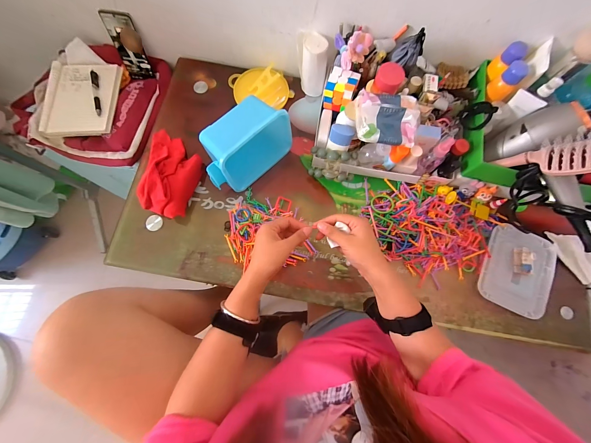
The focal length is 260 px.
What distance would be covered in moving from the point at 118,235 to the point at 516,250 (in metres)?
0.819

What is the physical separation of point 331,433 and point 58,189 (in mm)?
1453

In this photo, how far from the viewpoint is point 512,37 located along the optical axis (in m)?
0.472

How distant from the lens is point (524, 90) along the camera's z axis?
18.32 inches

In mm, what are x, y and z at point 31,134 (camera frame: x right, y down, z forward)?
(-624, -206, 606)

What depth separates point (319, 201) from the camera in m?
0.580

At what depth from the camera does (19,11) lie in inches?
26.03

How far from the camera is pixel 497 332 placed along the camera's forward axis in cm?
49.8

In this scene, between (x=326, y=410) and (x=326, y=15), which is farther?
(x=326, y=15)

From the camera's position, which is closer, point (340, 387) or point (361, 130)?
point (340, 387)

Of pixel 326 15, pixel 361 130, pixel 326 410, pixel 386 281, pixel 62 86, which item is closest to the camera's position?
pixel 326 410

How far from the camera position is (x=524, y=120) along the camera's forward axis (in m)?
0.463

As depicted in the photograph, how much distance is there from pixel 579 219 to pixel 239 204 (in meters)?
0.577

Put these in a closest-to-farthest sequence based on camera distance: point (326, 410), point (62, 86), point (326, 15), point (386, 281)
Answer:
1. point (326, 410)
2. point (386, 281)
3. point (326, 15)
4. point (62, 86)

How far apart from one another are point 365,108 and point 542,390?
0.766 m

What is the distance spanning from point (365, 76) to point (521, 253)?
47.5 cm

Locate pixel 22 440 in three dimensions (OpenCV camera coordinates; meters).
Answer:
(-1.295, 1.039, 1.220)

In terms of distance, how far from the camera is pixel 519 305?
0.510 metres

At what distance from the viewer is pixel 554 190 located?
42.2 cm

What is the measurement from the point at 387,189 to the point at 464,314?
11.58 inches

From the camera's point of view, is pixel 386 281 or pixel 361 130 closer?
pixel 386 281

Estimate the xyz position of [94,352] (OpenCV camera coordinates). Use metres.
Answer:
(-0.246, 0.160, 0.313)

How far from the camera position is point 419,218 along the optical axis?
533 millimetres
